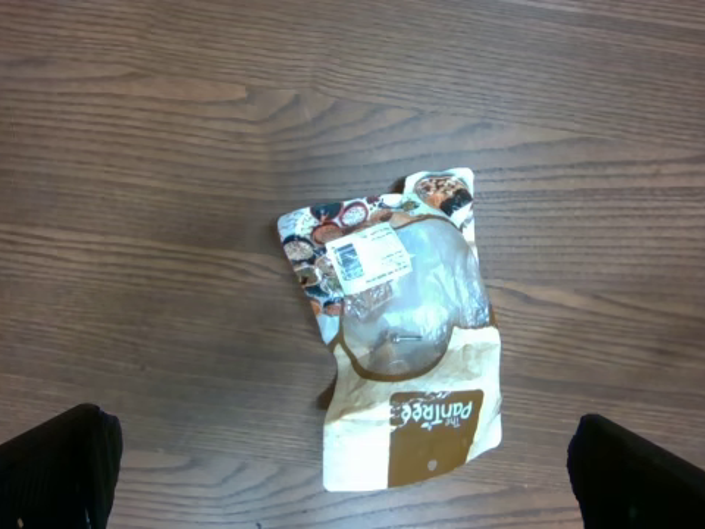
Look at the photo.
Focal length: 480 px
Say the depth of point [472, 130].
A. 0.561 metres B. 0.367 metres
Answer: B. 0.367 metres
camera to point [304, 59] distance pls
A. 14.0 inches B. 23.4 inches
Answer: A. 14.0 inches
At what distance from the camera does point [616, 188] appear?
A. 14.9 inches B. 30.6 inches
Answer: A. 14.9 inches
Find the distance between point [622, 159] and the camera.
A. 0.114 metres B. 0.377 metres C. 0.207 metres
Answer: B. 0.377 metres
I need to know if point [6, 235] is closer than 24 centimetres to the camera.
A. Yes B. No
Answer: B. No
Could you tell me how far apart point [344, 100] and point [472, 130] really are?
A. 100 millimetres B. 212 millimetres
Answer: A. 100 millimetres
